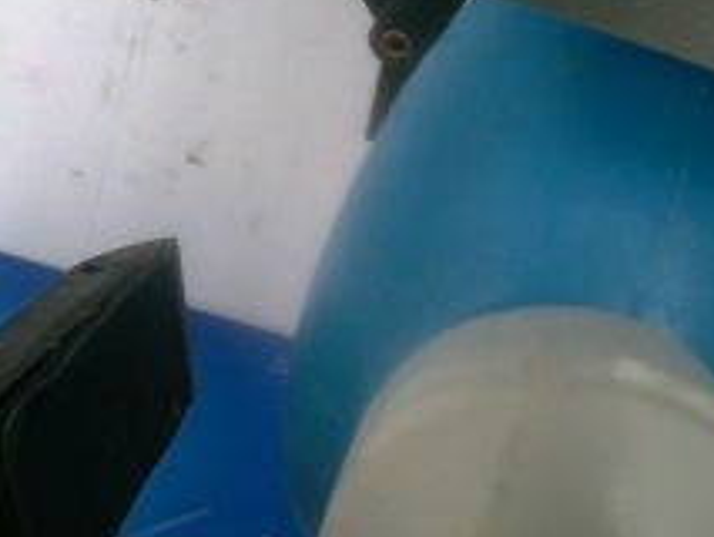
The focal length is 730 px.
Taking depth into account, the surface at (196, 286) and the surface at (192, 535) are 0.160 m apart.
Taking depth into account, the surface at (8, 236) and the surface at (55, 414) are 0.340 m apart.
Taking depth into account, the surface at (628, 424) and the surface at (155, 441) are 0.063 m apart.
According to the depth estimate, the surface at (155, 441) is 0.097 m from the camera.
